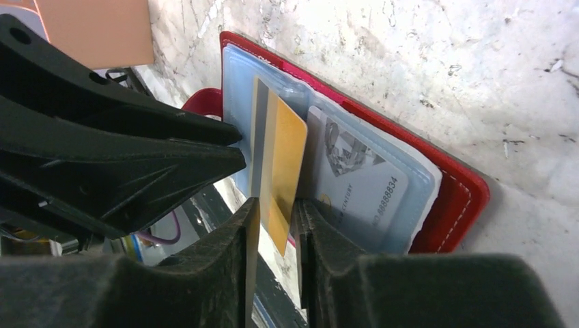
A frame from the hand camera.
**Is the silvery credit card inside 3cm of the manipulator's finger tips? Reply YES or NO.**
NO

